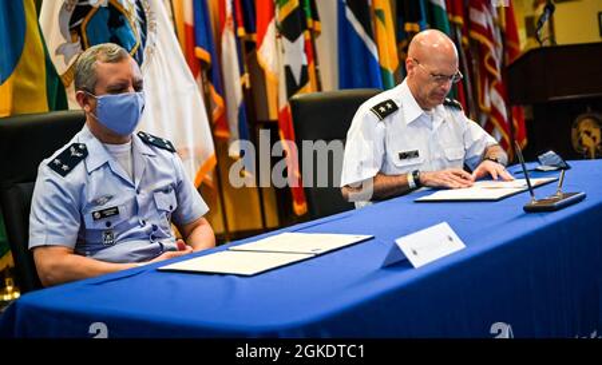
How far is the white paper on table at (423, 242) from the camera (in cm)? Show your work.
Edge pixels: (381, 266), (459, 237)
Physical size ≈ 15.9 cm
Size in pixels = √((459 - 381)² + (266 - 237)²) = 83 px
Focal length ≈ 810 px
Depth = focal length · physical size / size in pixels = 810 · 15.9 / 83 = 155.2 cm
